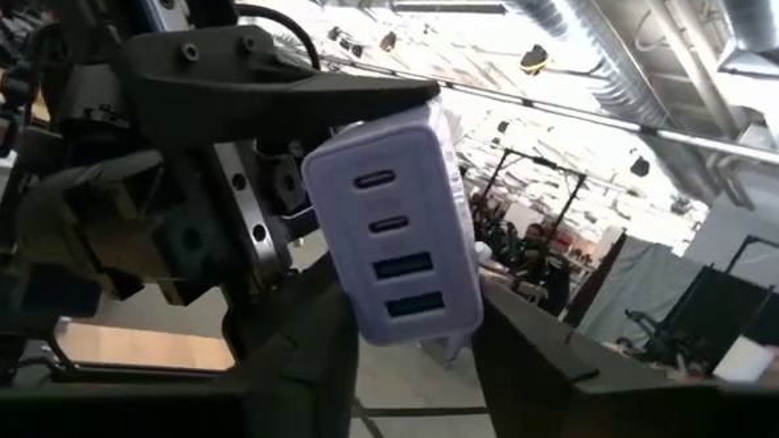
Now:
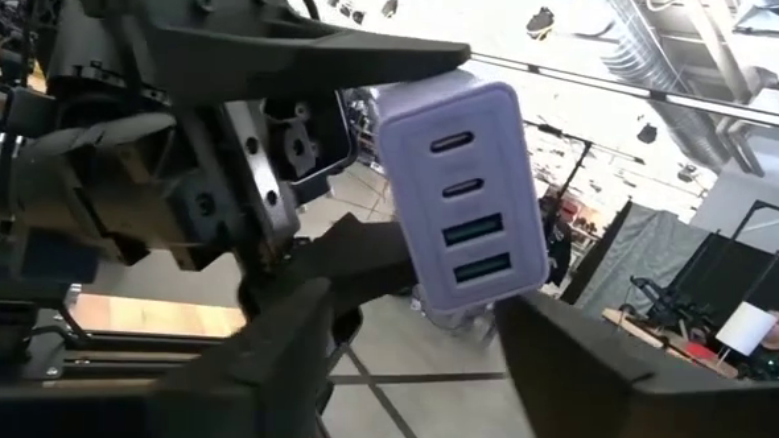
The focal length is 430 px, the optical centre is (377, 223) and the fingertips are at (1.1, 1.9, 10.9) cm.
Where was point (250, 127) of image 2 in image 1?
[237, 164]
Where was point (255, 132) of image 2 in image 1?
[242, 169]
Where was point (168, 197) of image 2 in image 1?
[153, 232]
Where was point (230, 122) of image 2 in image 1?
[217, 159]
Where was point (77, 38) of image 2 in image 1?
[88, 81]
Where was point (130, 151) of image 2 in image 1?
[119, 188]
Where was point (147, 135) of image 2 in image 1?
[136, 173]
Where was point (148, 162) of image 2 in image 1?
[136, 199]
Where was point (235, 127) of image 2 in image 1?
[222, 164]
